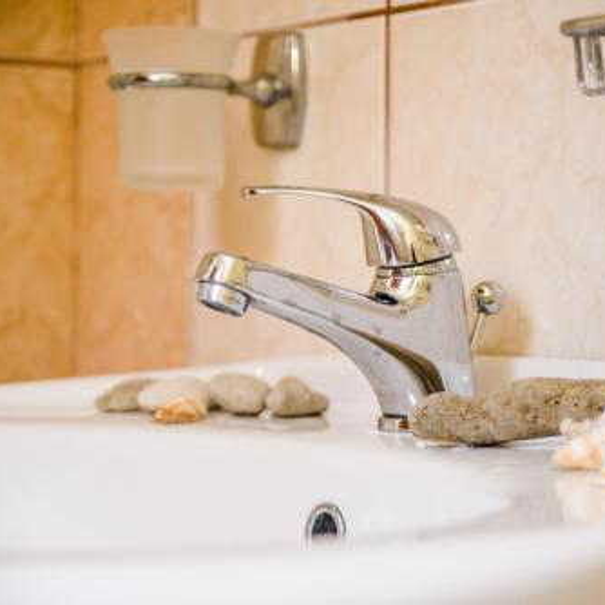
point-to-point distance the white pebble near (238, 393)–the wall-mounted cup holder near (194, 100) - 212 mm
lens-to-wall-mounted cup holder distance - 1213 mm
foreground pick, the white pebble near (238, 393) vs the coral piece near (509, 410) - the coral piece
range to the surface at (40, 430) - 1031 mm
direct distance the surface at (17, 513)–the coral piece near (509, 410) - 262 mm
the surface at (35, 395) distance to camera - 1149 mm
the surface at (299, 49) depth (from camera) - 1241 mm
